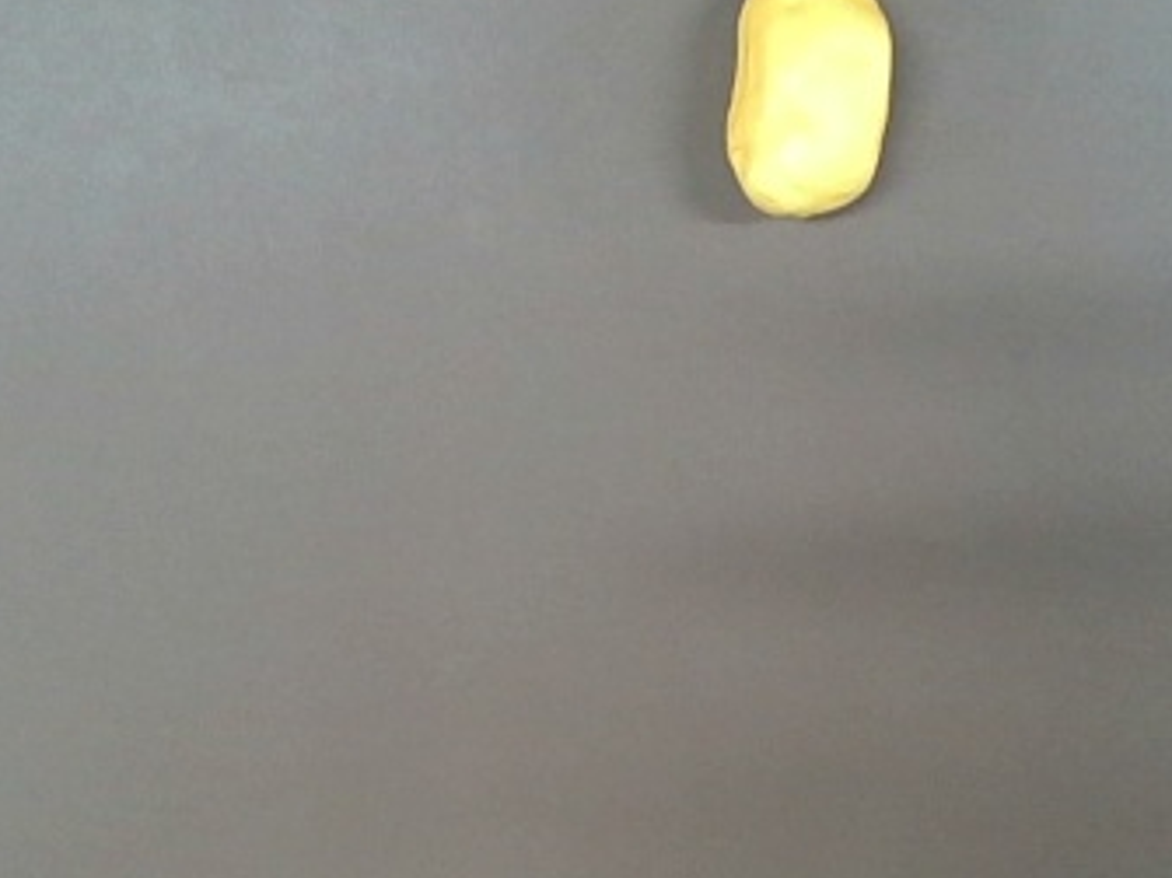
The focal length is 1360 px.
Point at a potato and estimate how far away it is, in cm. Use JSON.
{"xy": [813, 75], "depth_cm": 48.5}
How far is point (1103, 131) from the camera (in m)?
0.536
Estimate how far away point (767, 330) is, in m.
0.559
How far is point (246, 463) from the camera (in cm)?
57.5
